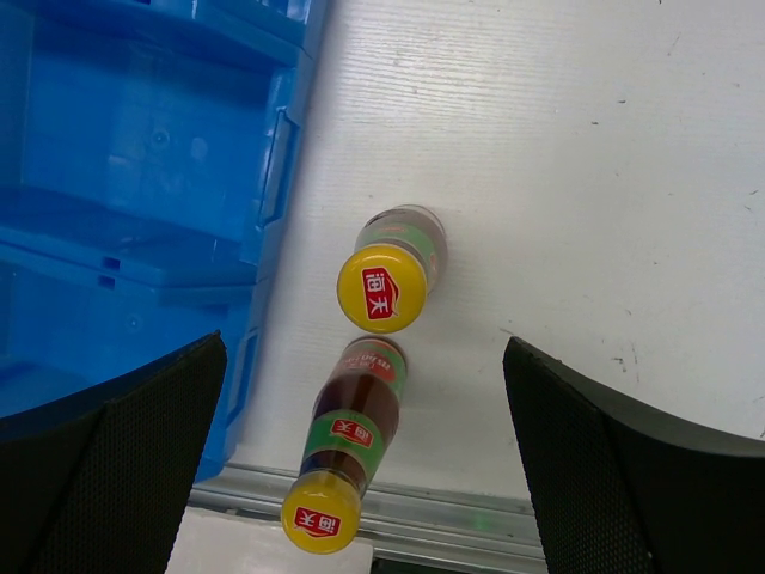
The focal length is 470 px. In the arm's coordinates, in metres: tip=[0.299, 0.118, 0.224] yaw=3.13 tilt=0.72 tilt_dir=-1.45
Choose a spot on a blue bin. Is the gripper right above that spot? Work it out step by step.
Blue bin: at (152, 114)
Spot straight below the gripper: (374, 327)
Gap right in the picture ~ -0.196 m
Gap up in the picture ~ 0.115 m
Picture right, in the arm's axes = (cos(yaw), sin(yaw)) = (cos(3.13), sin(3.13)) = (-1.000, 0.012)
Picture up, in the arm's axes = (-sin(yaw), cos(yaw)) = (-0.012, -1.000)
Move = gap right * picture right + gap up * picture up = -0.196 * (-1.000, 0.012) + 0.115 * (-0.012, -1.000) = (0.195, -0.117) m
New position = tip + move = (0.299, 0.118) + (0.195, -0.117) = (0.494, 0.001) m
Distance to move = sqrt(0.195**2 + (-0.117)**2) = 0.227 m
Lined up (within 0.02 m)? 0.227 >= 0.02, so no
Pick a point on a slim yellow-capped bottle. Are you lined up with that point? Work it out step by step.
Slim yellow-capped bottle: at (397, 263)
Spot straight below the gripper: (374, 327)
Gap right in the picture ~ 0.009 m
Gap up in the picture ~ 0.023 m
Picture right, in the arm's axes = (cos(yaw), sin(yaw)) = (cos(3.13), sin(3.13)) = (-1.000, 0.012)
Picture up, in the arm's axes = (-sin(yaw), cos(yaw)) = (-0.012, -1.000)
Move = gap right * picture right + gap up * picture up = 0.009 * (-1.000, 0.012) + 0.023 * (-0.012, -1.000) = (-0.009, -0.023) m
New position = tip + move = (0.299, 0.118) + (-0.009, -0.023) = (0.290, 0.095) m
Distance to move = sqrt((-0.009)**2 + (-0.023)**2) = 0.025 m
Lined up (within 0.02 m)? 0.025 >= 0.02, so no
